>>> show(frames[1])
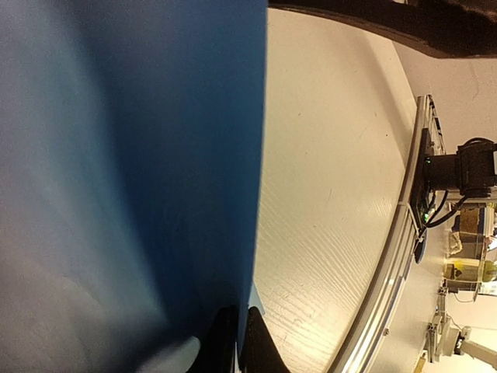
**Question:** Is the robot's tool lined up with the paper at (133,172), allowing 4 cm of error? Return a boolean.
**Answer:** False

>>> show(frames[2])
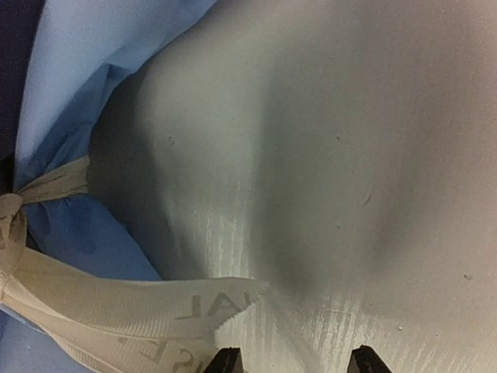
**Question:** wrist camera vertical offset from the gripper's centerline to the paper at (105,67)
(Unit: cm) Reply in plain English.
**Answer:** Nudge it 8.7 cm up.

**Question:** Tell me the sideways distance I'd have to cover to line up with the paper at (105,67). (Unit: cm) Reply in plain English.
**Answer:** Around 6.8 cm left.

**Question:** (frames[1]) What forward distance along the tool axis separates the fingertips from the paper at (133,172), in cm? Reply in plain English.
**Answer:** 4.7 cm in the pointing direction.

